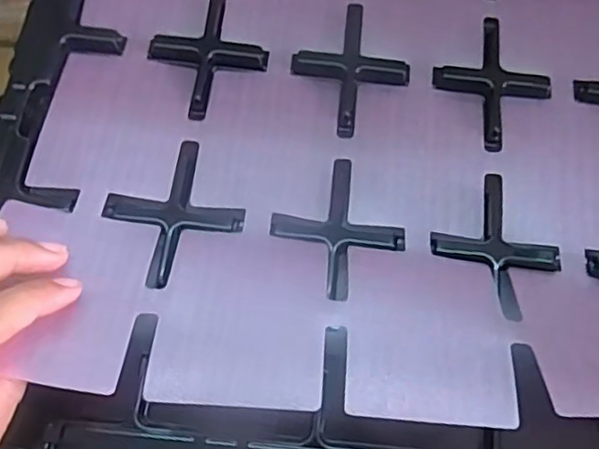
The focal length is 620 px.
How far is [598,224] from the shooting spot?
0.323 metres

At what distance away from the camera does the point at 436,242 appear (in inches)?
12.34

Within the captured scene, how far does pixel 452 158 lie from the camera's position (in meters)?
0.337

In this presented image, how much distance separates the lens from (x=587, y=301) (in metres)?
0.298

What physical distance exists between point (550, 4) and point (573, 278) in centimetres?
17.5

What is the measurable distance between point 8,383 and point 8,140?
0.464 ft

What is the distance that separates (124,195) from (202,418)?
0.116 meters

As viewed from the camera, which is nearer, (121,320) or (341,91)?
(121,320)

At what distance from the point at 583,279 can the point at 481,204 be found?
6.4cm

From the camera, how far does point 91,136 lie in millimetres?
328

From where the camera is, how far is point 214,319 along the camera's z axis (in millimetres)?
272

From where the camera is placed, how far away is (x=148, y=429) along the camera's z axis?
0.276 m

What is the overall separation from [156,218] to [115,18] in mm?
132

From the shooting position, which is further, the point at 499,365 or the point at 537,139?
the point at 537,139

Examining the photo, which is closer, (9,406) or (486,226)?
(9,406)

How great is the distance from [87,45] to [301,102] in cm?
12.4

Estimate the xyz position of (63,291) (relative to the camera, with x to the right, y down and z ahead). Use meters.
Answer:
(-0.096, 0.028, 0.256)

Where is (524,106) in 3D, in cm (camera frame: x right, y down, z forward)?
(12.7, -6.6, 34.7)

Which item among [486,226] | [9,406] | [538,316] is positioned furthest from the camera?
[486,226]

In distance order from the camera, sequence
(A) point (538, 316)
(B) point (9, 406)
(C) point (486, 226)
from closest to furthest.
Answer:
1. (B) point (9, 406)
2. (A) point (538, 316)
3. (C) point (486, 226)

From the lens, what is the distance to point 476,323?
27.8 centimetres

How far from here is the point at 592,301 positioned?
0.298 meters

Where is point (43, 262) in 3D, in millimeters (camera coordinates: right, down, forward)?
(-108, 16, 266)
